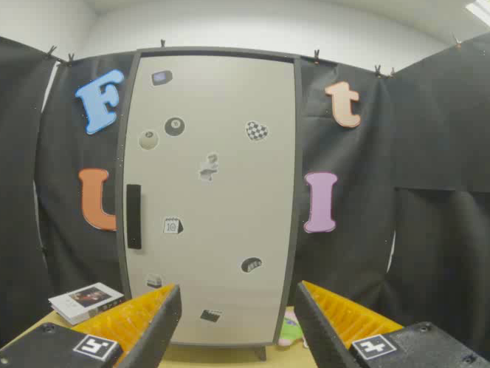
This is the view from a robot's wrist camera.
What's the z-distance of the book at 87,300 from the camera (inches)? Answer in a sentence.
It's roughly 23.6 in from the lens.

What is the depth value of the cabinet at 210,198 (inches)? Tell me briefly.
Close to 18.3 in.

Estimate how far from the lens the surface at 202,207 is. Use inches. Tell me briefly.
Close to 18.3 in.

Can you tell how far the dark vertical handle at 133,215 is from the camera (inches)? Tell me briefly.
Looks like 17.3 in.

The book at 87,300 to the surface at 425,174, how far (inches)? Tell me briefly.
Close to 60.0 in.

